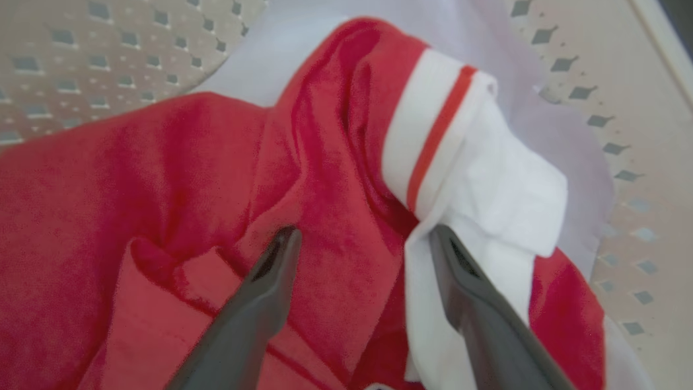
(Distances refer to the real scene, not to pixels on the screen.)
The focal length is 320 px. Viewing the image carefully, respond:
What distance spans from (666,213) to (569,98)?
0.055m

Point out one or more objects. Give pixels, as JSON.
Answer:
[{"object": "white cuff", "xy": [438, 123]}, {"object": "crumpled red clothing", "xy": [135, 176]}]

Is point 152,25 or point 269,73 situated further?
point 269,73

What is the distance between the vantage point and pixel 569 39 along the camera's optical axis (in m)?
0.108

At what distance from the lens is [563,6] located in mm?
102

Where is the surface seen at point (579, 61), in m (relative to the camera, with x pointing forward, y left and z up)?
(0.109, -0.081, 0.047)

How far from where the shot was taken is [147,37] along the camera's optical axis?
125mm

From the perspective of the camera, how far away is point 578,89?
0.379 feet

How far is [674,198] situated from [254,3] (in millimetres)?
181

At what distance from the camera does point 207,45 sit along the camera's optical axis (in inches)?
5.81

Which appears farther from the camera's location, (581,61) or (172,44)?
(172,44)

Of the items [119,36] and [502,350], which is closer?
[502,350]

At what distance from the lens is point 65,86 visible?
0.116 metres

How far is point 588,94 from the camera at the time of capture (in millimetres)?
114

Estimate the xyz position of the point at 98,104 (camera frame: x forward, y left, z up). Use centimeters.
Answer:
(13.4, 10.1, 3.7)

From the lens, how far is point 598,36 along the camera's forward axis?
10.0 centimetres

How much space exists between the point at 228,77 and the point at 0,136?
0.279ft
